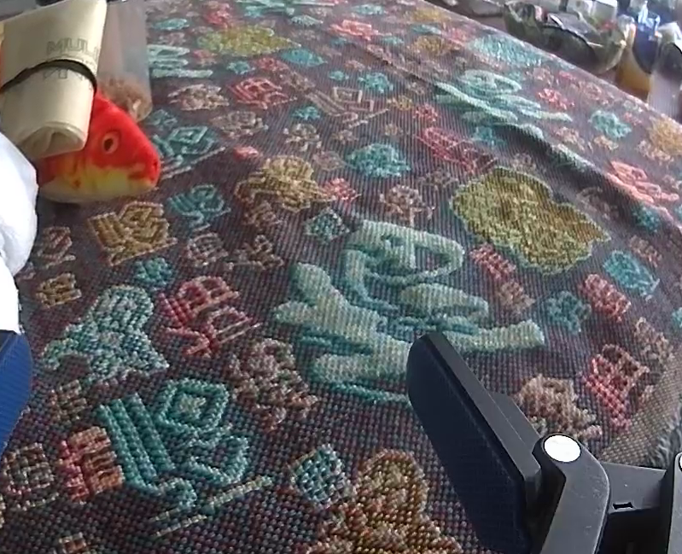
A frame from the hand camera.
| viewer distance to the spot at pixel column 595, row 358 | 25.2 cm |
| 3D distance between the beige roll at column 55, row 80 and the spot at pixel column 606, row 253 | 35.3 cm |
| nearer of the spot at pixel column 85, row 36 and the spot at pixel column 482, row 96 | the spot at pixel column 85, row 36 |
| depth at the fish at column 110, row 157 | 26.4 cm |
